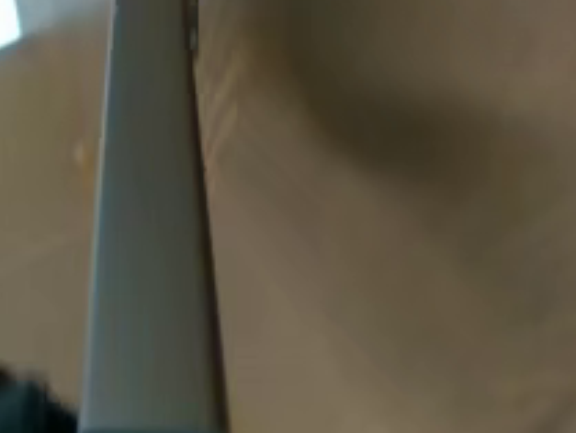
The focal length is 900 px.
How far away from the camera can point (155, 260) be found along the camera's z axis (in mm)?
87

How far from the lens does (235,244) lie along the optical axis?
21.54 inches

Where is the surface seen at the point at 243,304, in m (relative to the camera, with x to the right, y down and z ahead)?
(-0.031, 0.058, 0.591)

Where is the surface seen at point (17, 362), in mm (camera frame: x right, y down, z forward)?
(-246, 133, 784)

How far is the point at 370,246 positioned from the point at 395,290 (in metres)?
0.020

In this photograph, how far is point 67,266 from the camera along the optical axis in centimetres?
83.2

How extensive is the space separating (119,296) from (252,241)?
0.434 metres

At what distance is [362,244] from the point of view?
0.380 metres

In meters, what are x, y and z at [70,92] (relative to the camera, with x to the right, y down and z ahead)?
(-0.197, -0.112, 0.796)

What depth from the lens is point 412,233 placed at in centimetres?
33.9

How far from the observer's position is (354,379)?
1.532ft

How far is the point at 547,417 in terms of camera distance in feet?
1.026

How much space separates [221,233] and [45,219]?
0.336 meters

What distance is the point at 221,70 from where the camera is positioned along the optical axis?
43.6cm

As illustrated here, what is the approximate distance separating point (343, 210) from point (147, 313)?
303mm

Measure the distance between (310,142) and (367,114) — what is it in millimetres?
58

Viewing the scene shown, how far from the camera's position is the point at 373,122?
0.328 meters
